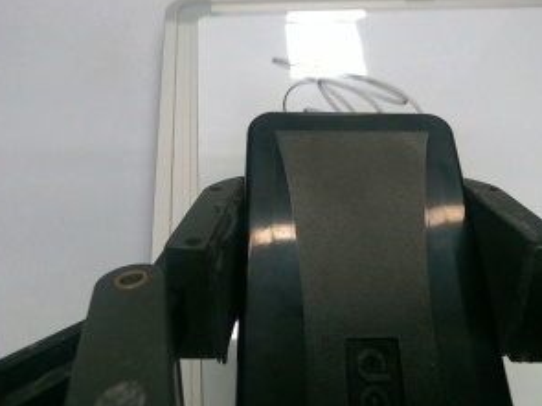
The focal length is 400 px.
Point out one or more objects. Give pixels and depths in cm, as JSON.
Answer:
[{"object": "black board eraser", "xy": [350, 258], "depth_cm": 8.0}, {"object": "scribble", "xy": [350, 90], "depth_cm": 20.1}]

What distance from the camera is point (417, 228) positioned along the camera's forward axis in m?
0.083

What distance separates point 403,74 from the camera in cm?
20.8

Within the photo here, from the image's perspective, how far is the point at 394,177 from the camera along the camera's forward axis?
8.8 cm

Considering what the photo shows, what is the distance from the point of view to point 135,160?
0.611 feet

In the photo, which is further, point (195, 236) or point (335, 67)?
point (335, 67)

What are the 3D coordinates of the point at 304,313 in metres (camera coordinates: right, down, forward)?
(0.006, 0.021, 0.076)

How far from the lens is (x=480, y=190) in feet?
0.283

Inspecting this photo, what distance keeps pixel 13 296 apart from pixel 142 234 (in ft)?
0.160

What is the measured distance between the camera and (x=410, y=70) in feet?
0.688

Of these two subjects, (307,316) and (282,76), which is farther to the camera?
(282,76)

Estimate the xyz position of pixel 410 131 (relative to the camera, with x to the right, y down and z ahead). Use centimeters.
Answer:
(3.4, -1.7, 9.4)

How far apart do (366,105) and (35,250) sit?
15.8cm

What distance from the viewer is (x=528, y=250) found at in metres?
0.066

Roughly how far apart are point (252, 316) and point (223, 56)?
0.172m

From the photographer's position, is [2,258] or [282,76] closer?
[2,258]

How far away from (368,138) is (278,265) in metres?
0.037

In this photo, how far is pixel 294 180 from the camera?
0.089 metres
